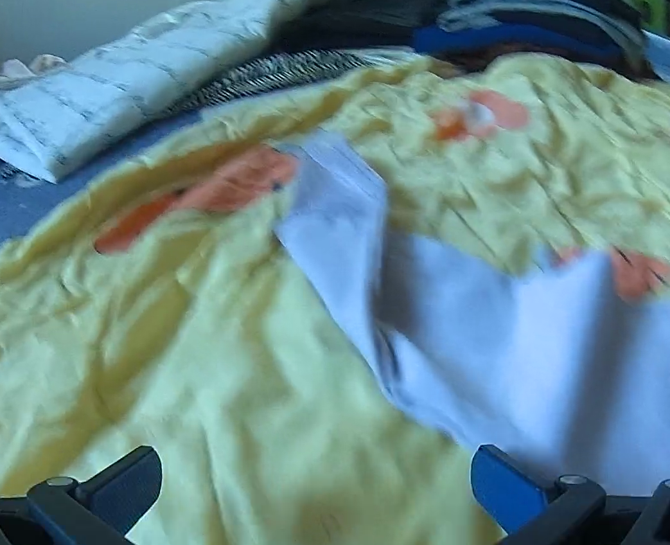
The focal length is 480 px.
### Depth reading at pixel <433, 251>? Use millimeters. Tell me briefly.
Pixel <433, 251> has a depth from the camera of 251 mm.

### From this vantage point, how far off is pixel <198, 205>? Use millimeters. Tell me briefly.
The picture puts pixel <198, 205> at a depth of 357 mm.

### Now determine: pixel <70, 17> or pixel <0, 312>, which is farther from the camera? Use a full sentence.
Of pixel <70, 17> and pixel <0, 312>, the camera is farther from pixel <70, 17>.

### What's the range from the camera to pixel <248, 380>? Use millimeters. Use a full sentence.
Relative to the camera, pixel <248, 380> sits at a depth of 203 mm.

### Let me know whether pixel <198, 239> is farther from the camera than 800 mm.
No

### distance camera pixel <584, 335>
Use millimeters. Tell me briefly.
In camera coordinates, pixel <584, 335> has a depth of 178 mm.

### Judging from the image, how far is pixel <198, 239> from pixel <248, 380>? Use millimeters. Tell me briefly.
The 3D distance between pixel <198, 239> and pixel <248, 380> comes to 150 mm.

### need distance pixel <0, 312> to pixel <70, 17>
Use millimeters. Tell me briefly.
Pixel <0, 312> and pixel <70, 17> are 1657 mm apart.

